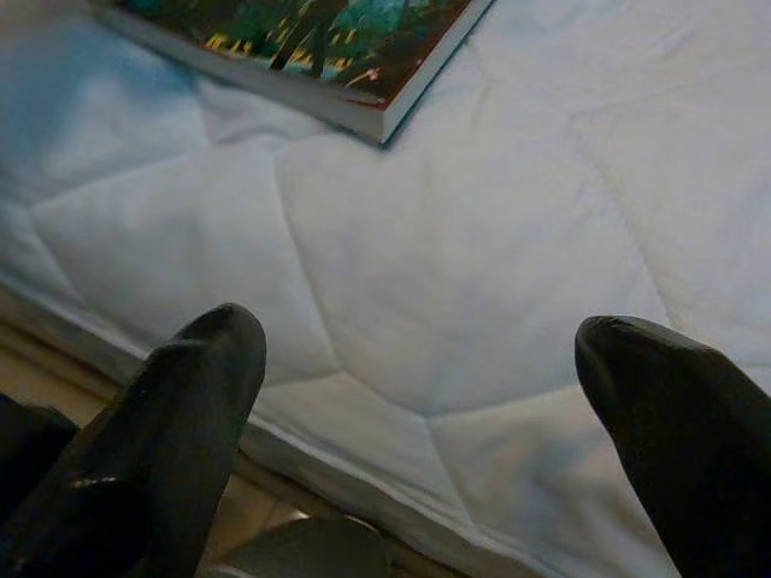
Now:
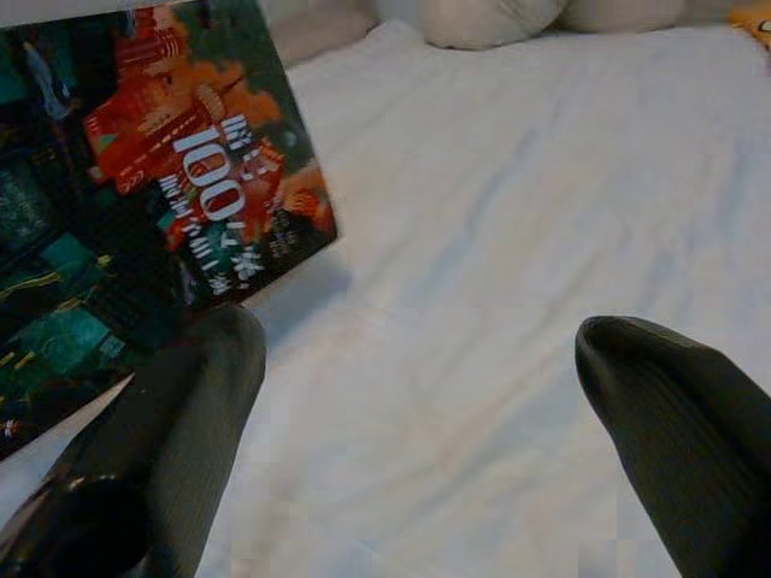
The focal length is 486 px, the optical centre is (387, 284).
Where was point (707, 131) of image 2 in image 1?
out of view
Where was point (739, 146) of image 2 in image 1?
out of view
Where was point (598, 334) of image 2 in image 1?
on the gripper
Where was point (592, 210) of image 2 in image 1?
out of view
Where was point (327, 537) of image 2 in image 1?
out of view
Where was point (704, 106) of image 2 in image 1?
out of view
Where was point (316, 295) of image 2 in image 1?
out of view
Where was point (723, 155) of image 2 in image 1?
out of view
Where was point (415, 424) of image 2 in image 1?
out of view
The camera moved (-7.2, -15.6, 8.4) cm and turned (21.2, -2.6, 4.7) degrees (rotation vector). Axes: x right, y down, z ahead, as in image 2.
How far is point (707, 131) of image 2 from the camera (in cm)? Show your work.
Match in image 1: out of view, so can't triangulate
Estimated depth ≈ 39.2 cm
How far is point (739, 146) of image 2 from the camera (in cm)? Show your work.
Match in image 1: out of view, so can't triangulate
Estimated depth ≈ 36.5 cm
